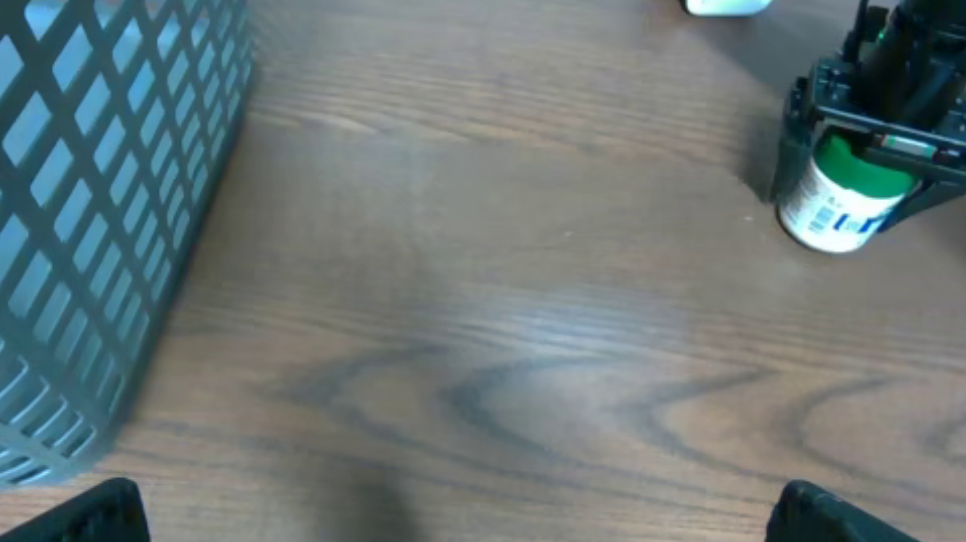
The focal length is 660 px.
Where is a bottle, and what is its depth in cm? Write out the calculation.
Position in the image: (835, 210)
Endpoints: (802, 176), (879, 224)
Span in pixels = sqrt((879 - 802)^2 + (224 - 176)^2) = 91 px
Physical span: about 6.2 cm
Distance = focal length * physical span / span in pixels = 660 * 6.2 / 91 = 45.0 cm
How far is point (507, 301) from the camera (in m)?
0.445
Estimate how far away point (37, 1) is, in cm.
21.3
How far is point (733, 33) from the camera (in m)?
0.617
